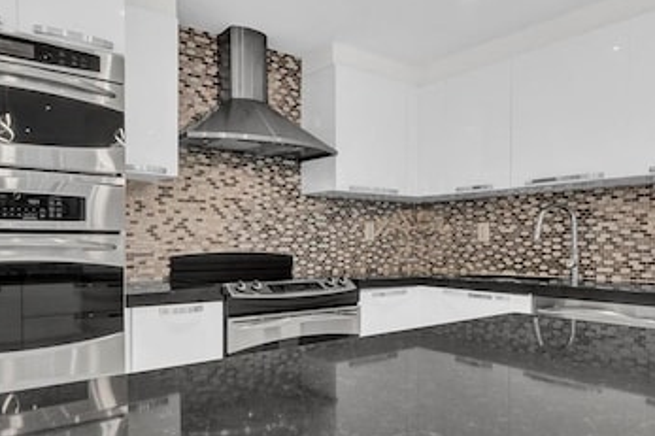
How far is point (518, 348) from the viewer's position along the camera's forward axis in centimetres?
102

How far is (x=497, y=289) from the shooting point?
10.1ft

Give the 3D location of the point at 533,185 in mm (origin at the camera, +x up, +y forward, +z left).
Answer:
(185, 3276, -1255)

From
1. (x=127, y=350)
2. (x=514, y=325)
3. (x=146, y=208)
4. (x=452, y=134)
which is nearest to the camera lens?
(x=514, y=325)

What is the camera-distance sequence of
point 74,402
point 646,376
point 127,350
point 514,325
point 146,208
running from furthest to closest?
1. point 146,208
2. point 127,350
3. point 514,325
4. point 646,376
5. point 74,402

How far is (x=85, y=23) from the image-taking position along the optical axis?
2306 mm

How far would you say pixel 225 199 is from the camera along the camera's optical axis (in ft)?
11.1

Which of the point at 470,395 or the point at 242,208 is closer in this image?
the point at 470,395

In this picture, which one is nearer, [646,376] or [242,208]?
[646,376]

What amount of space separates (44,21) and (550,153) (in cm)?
268

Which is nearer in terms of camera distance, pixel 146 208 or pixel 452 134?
pixel 146 208

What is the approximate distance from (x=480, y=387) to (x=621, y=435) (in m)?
0.21

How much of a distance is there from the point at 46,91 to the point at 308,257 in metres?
2.04

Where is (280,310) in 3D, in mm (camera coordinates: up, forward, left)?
(-502, 2815, 254)

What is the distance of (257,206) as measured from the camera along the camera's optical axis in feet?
11.6

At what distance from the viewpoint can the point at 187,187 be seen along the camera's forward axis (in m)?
3.24

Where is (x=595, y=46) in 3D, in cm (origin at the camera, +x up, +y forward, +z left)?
(94, 302, -148)

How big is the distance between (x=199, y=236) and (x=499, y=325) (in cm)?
231

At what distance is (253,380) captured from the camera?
31.2 inches

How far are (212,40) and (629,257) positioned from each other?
287 centimetres

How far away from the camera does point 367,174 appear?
12.2 feet

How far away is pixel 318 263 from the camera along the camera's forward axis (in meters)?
3.80

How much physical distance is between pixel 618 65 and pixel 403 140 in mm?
1459
